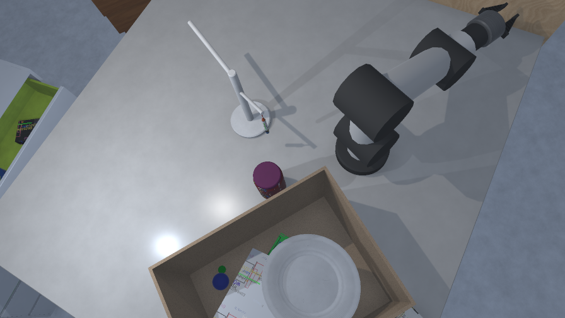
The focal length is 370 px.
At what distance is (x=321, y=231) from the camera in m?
0.922

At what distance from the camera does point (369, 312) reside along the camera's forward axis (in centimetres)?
84.9

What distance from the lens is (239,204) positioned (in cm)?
97.0

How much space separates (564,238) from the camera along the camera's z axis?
5.339 feet

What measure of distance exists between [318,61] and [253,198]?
0.448 meters

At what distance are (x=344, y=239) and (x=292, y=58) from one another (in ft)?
1.800

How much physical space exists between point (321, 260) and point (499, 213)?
4.262 ft

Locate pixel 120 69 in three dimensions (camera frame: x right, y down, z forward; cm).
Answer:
(-50.3, -27.8, 115.7)

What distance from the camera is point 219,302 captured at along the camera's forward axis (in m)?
0.889

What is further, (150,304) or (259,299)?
(150,304)

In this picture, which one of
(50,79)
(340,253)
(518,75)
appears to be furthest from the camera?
(50,79)

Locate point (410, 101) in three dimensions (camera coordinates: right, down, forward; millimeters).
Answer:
(236, -106, 684)

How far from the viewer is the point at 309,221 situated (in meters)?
0.934

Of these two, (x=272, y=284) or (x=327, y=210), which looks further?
(x=327, y=210)

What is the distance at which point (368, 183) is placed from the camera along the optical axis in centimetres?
95.5

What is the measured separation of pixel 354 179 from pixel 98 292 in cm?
70.5

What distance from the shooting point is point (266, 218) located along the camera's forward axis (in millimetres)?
841
